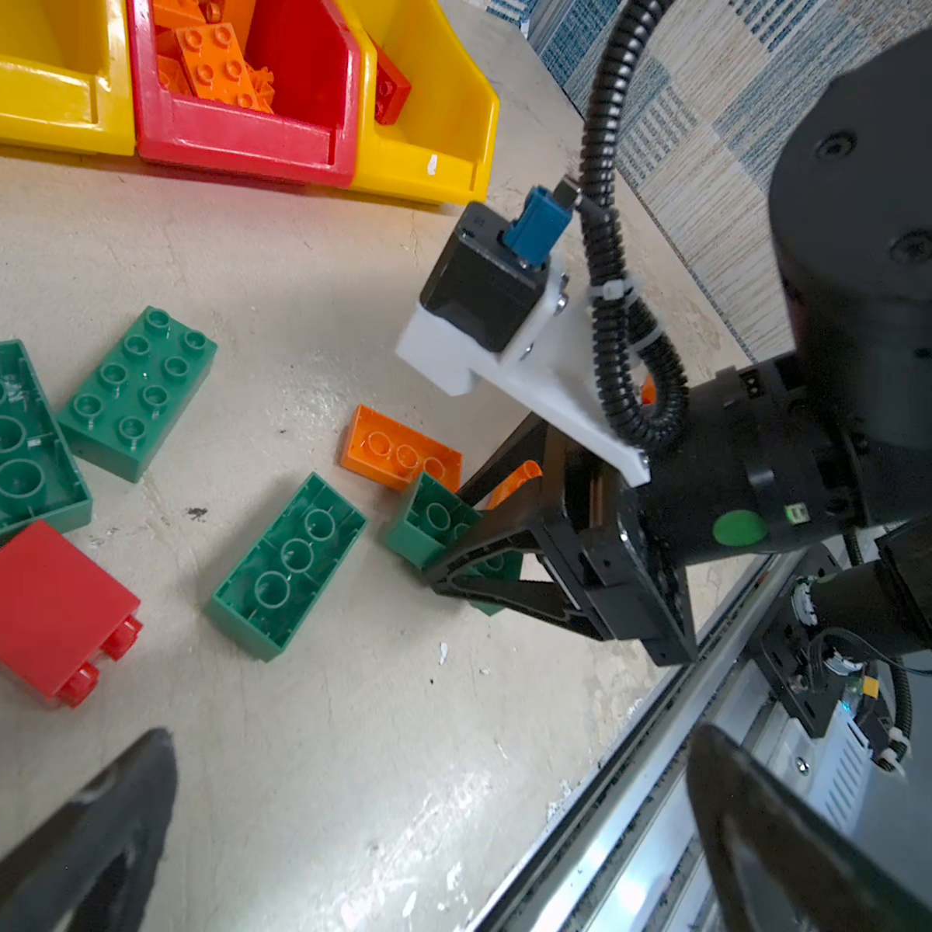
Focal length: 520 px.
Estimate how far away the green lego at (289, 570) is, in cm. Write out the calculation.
Physical size ≈ 6.7 cm
Edges: (234, 639), (346, 502)
Apparent size = sqrt((346 - 234)^2 + (639 - 502)^2) = 177 px
Distance = focal length * physical size / apparent size = 520 * 6.7 / 177 = 19.7 cm
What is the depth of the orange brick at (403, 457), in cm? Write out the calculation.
Physical size ≈ 3.3 cm
Edges: (390, 487), (416, 431)
Apparent size = sqrt((416 - 390)^2 + (487 - 431)^2) = 62 px
Distance = focal length * physical size / apparent size = 520 * 3.3 / 62 = 27.7 cm
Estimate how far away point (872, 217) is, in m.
0.094
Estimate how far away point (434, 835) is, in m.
0.206
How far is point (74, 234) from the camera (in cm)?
24.2
